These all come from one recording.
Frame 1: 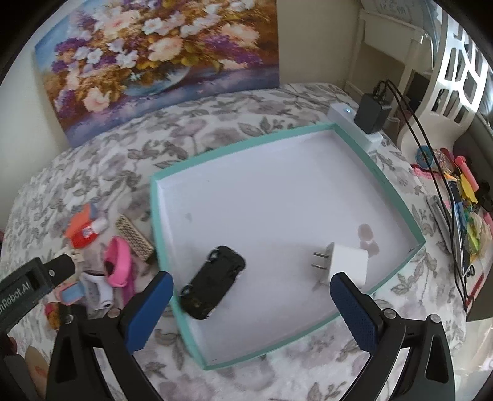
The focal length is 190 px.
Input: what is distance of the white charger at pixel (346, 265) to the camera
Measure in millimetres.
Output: ~162mm.
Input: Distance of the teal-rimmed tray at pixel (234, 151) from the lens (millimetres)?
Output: ~244mm.
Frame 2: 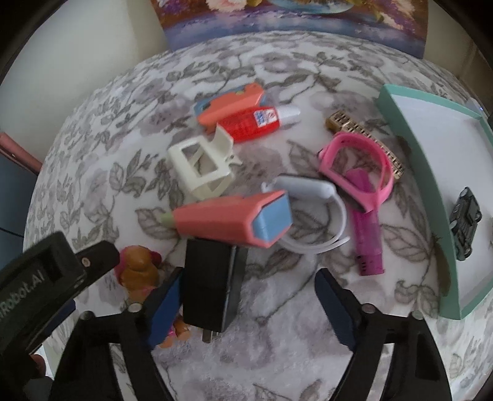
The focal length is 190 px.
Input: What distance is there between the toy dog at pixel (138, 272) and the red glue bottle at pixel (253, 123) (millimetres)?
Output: ~153mm.
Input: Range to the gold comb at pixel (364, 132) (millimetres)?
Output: ~136mm.
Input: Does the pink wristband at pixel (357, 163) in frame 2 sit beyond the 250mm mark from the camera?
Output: No.
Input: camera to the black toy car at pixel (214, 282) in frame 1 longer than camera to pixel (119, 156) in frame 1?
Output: No.
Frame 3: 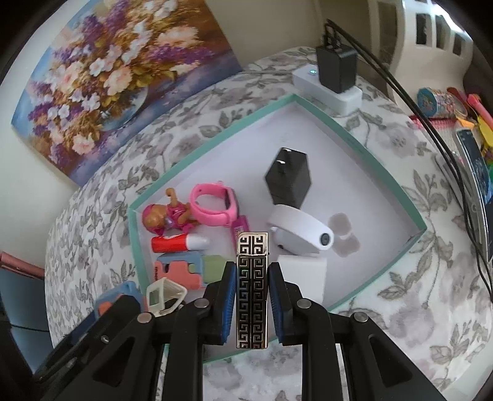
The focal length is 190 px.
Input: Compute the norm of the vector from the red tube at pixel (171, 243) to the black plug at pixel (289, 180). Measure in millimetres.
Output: ~142mm.
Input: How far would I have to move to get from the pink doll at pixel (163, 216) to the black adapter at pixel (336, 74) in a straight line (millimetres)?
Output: ~279mm.
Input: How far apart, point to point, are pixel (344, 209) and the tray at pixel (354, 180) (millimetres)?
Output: ~37mm.
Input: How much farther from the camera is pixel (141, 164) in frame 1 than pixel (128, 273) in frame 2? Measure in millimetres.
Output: 159mm.
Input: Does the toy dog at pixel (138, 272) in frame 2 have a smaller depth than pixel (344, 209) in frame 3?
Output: Yes.
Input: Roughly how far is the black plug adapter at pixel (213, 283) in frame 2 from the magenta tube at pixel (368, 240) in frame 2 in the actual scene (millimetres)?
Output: ~114mm.
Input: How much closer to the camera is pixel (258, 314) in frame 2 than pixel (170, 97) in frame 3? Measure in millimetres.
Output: 205mm.
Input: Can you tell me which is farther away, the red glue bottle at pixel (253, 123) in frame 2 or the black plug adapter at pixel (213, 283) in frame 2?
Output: The red glue bottle.
